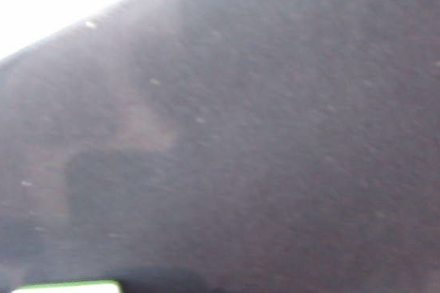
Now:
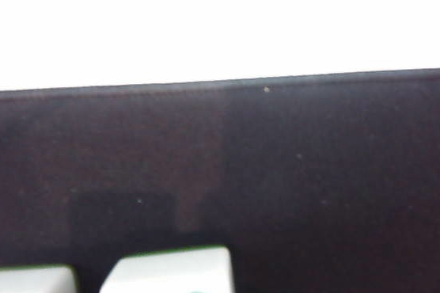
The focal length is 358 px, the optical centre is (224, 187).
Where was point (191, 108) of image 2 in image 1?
[34, 74]
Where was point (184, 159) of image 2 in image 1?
[51, 127]
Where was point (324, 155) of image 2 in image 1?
[182, 72]
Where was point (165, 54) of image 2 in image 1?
out of view
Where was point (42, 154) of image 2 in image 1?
out of view
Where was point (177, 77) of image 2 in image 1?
[10, 48]
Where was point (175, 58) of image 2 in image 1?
[1, 31]
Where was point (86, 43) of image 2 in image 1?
out of view
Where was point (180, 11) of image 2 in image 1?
out of view
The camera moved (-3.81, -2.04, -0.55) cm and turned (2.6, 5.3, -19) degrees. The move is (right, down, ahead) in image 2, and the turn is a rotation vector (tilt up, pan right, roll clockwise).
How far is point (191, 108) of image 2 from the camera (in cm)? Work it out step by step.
Same point in image 1: (34, 74)
Lens distortion: small
With the camera's turn undone = (34, 74) rotated by (-2.6, -5.3, 19) degrees = (41, 24)
Disparity in x = 41 - 191 = -150 px
Pixels from centre = 41 - 224 = -183 px
Depth = (focal length · move right - pixels from centre · move ahead) / disparity = (358 · (-3.81) - (-183) · (-0.55)) / (-150) = (-1363.98 - 100.65) / (-150) = -1464.63 / (-150) = 9.8 cm
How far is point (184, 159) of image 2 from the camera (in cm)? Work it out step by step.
Same point in image 1: (51, 127)
Lens distortion: small
With the camera's turn undone = (51, 127) rotated by (-2.6, -5.3, 19) degrees = (39, 80)
Disparity in x = 39 - 184 = -145 px
Pixels from centre = 39 - 224 = -185 px
Depth = (focal length · move right - pixels from centre · move ahead) / disparity = (358 · (-3.81) - (-185) · (-0.55)) / (-145) = (-1363.98 - 101.75) / (-145) = -1465.73 / (-145) = 10.1 cm
